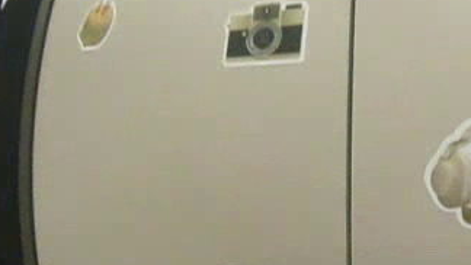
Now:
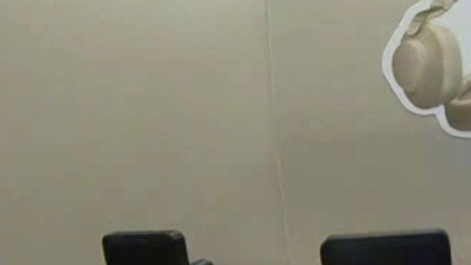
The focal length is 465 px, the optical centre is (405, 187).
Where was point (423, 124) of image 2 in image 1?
[447, 217]
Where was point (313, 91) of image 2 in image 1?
[373, 180]
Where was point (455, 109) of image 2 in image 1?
[469, 210]
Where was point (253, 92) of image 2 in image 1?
[330, 175]
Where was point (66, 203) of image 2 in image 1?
[173, 235]
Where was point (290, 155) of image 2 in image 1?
[353, 223]
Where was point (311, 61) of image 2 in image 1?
[374, 159]
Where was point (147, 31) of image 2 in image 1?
[248, 114]
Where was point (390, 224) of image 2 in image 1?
out of view
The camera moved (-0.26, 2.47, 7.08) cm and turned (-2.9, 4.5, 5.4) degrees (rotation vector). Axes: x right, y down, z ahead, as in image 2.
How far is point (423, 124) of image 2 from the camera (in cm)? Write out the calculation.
In image 1: (447, 217)
Lens distortion: too large to triangulate
Estimated depth ~ 15.1 cm
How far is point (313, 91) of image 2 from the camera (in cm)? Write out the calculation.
In image 1: (373, 180)
Lens distortion: too large to triangulate
Estimated depth ~ 15.5 cm
